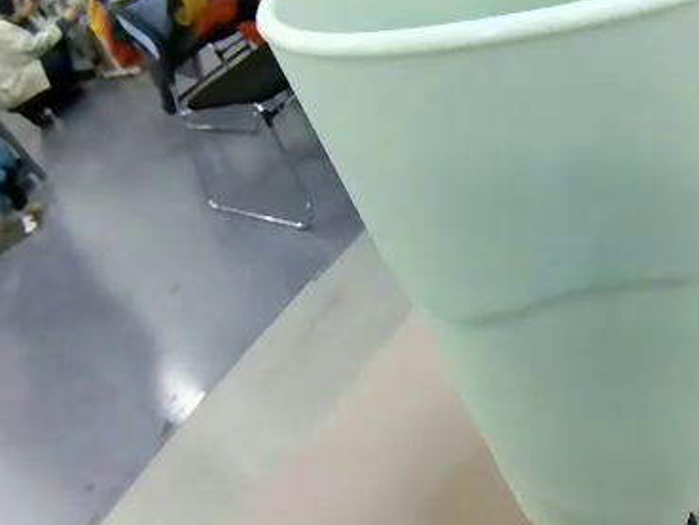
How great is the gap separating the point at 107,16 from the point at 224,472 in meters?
1.840

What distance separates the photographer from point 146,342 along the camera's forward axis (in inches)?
75.41

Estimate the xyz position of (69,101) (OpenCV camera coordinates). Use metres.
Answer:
(-1.853, -1.078, 4.202)

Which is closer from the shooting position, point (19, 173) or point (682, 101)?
point (682, 101)

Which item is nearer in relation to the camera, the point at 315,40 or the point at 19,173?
the point at 315,40

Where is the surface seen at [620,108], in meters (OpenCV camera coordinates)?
(0.031, -0.019, 0.075)

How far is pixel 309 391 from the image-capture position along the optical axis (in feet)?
5.029

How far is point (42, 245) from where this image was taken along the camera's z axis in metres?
2.703

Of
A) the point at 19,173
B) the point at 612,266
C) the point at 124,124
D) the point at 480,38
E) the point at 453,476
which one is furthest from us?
the point at 124,124

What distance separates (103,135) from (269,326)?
2.127 metres

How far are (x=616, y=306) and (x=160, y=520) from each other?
1.496 meters

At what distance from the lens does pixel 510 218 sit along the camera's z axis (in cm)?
8.9

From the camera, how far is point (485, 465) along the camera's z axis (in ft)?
0.693

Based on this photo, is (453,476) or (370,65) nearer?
(370,65)

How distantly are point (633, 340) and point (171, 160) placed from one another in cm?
283.5

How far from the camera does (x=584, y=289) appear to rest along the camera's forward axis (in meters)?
0.096

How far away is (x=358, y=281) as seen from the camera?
5.750ft

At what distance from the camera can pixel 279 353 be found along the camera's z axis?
166.4cm

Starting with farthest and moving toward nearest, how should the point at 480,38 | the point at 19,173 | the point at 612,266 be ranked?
the point at 19,173 → the point at 612,266 → the point at 480,38

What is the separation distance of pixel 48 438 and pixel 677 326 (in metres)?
1.957

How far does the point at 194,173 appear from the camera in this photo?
2.599 meters

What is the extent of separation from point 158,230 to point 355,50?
2393 mm

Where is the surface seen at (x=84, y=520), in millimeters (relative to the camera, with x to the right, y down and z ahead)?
(-656, 596, 1493)
